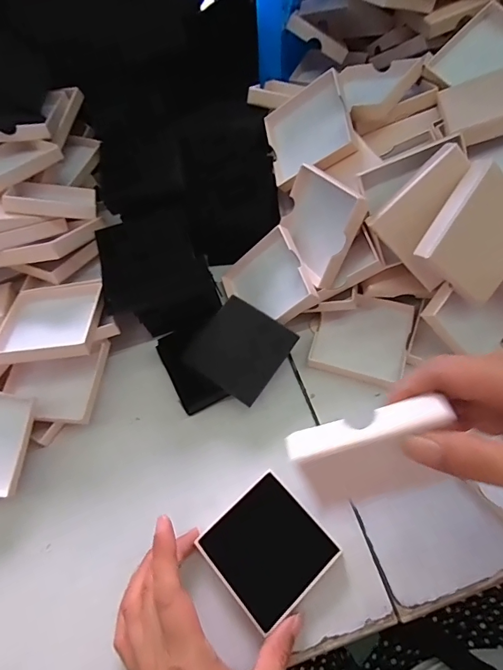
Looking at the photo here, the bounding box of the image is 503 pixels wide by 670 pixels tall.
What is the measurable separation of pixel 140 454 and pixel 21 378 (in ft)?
0.419

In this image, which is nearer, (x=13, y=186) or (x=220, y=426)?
(x=220, y=426)

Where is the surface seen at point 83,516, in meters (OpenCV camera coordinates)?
(-0.129, 0.139, 0.317)

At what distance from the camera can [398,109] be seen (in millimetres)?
371

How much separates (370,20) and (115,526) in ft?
1.960

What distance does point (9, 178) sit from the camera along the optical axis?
0.393m

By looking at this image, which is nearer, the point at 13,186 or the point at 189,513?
the point at 189,513

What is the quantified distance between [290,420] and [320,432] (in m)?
0.139

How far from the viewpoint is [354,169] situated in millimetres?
365

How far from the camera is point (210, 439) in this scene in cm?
34.5

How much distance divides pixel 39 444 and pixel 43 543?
7.5 centimetres

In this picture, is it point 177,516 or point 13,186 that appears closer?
point 177,516

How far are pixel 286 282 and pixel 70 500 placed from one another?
251 mm

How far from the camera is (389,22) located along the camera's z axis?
1.583 ft

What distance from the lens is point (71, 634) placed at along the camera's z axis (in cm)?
28.7

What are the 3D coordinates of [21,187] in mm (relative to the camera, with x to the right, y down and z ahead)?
(-229, -147, 413)

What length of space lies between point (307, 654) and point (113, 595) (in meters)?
0.138

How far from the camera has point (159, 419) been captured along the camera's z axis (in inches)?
13.90

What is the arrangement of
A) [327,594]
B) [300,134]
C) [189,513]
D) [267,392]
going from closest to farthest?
[327,594] → [189,513] → [267,392] → [300,134]

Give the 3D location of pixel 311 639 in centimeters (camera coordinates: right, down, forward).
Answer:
(4.0, 20.1, 27.5)

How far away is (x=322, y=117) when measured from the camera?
383 mm

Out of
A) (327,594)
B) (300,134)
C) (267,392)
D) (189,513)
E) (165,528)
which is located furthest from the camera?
(300,134)

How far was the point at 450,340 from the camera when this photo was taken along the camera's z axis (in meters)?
0.330
